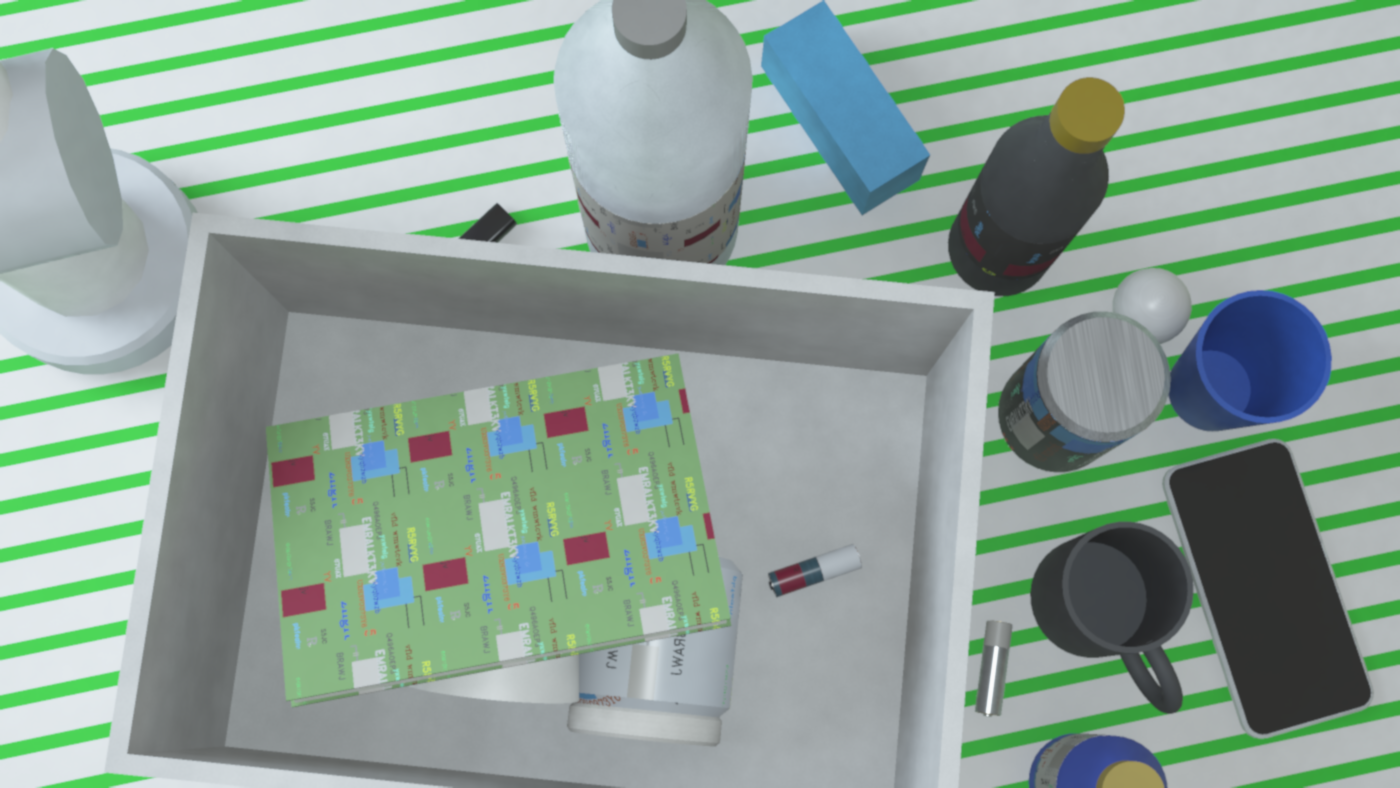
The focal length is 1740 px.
What is the depth value of the book located at x=490, y=530? (Unit: inches) Answer in JSON.

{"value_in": 32.4}

What is the depth value of the surface at x=469, y=464? (Unit: inches) Answer in JSON.

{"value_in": 33.0}

What is the depth value of the ball located at x=1155, y=302? (Unit: inches) Answer in JSON.

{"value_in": 37.4}

What is the depth value of the bottle located at x=656, y=127? (Unit: inches) Answer in JSON.

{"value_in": 29.2}

